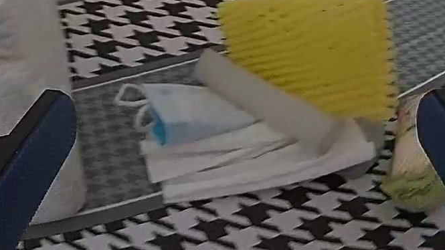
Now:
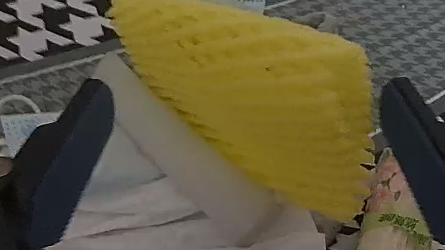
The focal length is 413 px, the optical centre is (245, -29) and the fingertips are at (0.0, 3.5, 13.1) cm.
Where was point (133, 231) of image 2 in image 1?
[237, 162]
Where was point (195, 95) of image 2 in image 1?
[283, 57]
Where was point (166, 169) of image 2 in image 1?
[261, 115]
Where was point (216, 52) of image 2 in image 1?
[302, 26]
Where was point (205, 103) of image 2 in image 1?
[291, 61]
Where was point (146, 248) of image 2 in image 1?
[249, 168]
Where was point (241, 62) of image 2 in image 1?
[318, 31]
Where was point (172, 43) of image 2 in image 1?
[268, 25]
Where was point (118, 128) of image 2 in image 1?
[221, 97]
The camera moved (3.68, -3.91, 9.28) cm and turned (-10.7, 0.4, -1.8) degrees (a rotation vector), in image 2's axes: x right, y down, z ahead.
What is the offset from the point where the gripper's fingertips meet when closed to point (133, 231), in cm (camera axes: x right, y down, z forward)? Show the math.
In image 1: (237, 162)
Lens distortion: too large to triangulate
Depth by eye ~ 13.7 cm
Right of the camera ~ -4.5 cm
Down from the camera ~ 10.4 cm
Offset = (right, down, depth) - fingertips = (-4.5, 10.4, 13.7) - (0.0, 3.5, 13.1) = (-4.5, 6.9, 0.6) cm
If I closed now, would that point be between the fingertips? no
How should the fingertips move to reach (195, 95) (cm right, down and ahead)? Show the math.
In image 1: (283, 57)
Lens distortion: small
Corrected for the turn = (283, 57) rotated by (10.7, -0.4, 1.8) degrees = (278, -20)
Disparity in y = -20 - 95 = -115 px
Pixels from centre = -20 - (-29) = 9 px
Depth = (focal length * move down - pixels from centre * move ahead) / disparity = (413 * (-3.91) - 9 * 9.28) / (-115) = (-1614.83 - 83.52) / (-115) = -1698.35 / (-115) = 14.8 cm
Right of the camera ~ -1.8 cm
Down from the camera ~ 4.6 cm
Offset = (right, down, depth) - fingertips = (-1.8, 4.6, 14.8) - (0.0, 3.5, 13.1) = (-1.8, 1.1, 1.7) cm
If I closed now, would that point be between the fingertips? maybe
